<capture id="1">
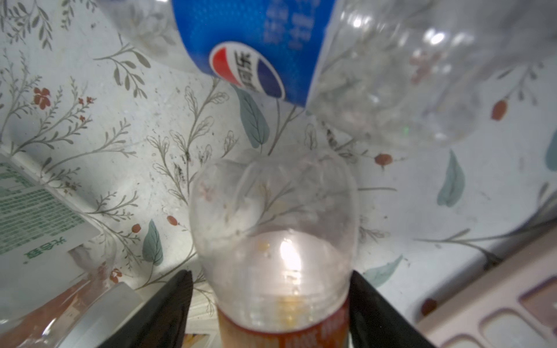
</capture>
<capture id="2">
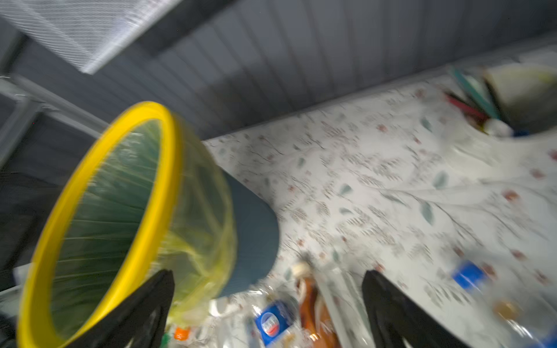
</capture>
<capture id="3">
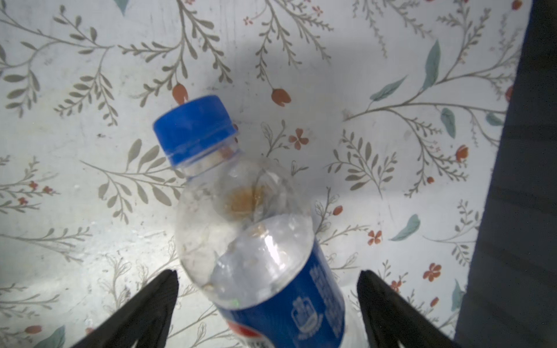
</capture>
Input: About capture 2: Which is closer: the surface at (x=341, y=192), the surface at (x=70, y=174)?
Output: the surface at (x=341, y=192)
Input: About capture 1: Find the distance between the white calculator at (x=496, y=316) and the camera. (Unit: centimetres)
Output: approx. 9.0 cm
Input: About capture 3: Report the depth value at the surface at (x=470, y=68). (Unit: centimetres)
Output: approx. 13.5 cm
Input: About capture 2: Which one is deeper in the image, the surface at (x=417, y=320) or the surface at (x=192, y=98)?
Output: the surface at (x=192, y=98)
